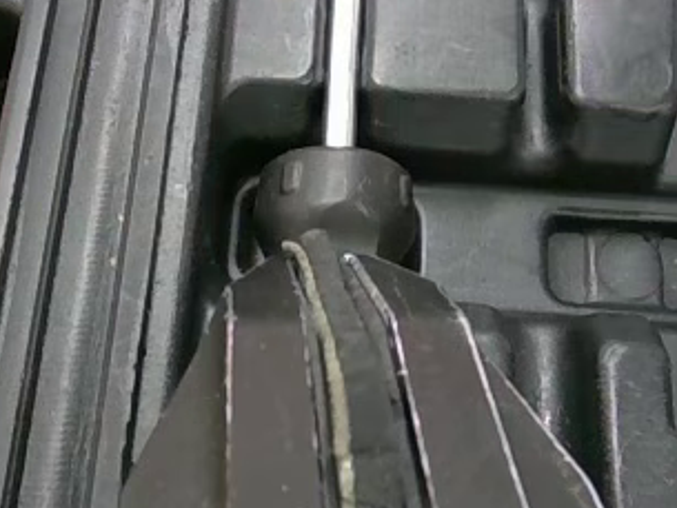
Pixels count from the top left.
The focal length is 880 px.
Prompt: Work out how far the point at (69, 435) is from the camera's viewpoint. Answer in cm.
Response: 8.9 centimeters.

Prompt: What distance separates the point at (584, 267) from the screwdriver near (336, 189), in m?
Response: 0.037 meters.

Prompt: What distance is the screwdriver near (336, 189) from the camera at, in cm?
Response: 10.3 centimeters.

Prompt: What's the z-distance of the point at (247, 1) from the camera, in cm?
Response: 11.2 centimeters.

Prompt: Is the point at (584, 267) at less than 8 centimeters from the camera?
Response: No.

